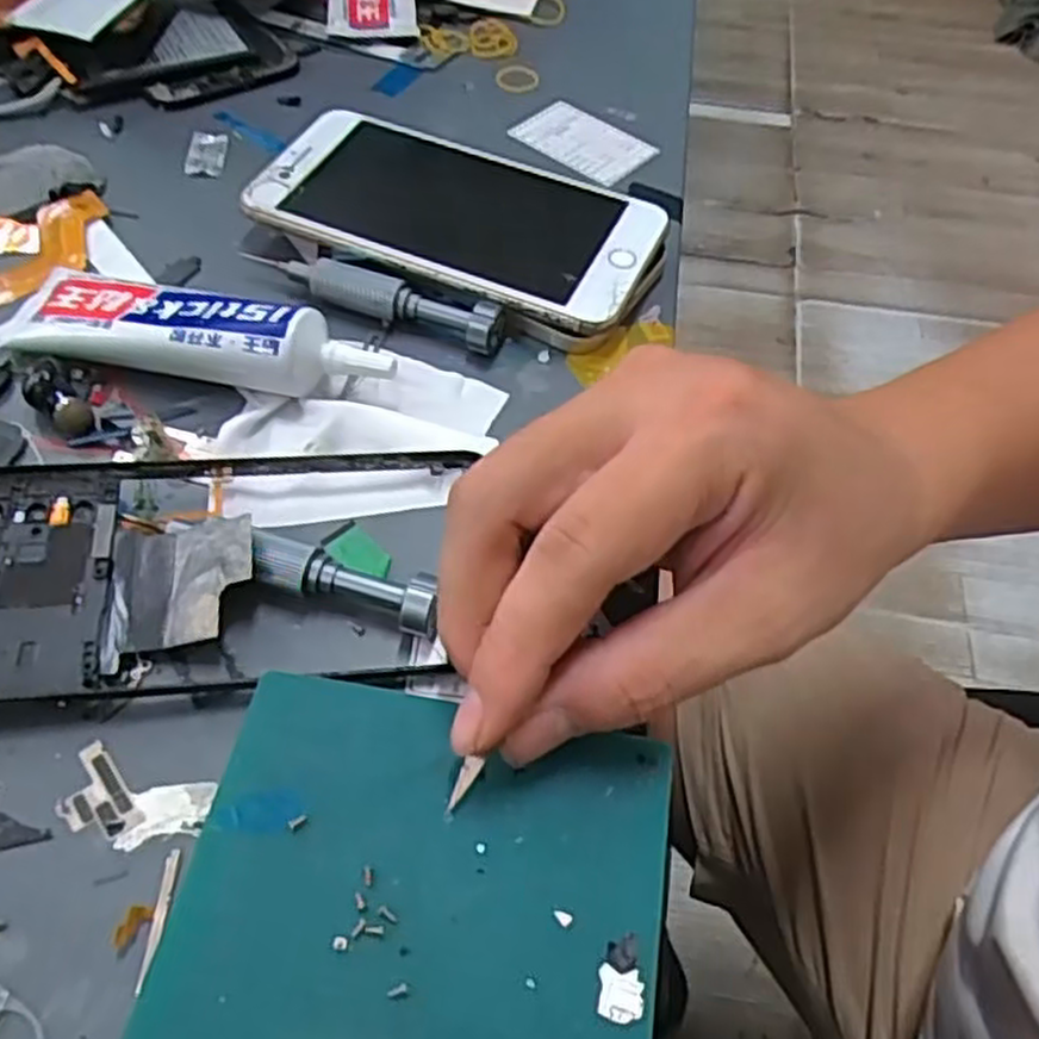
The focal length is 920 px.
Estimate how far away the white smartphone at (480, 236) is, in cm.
36.3
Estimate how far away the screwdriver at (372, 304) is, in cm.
34.3
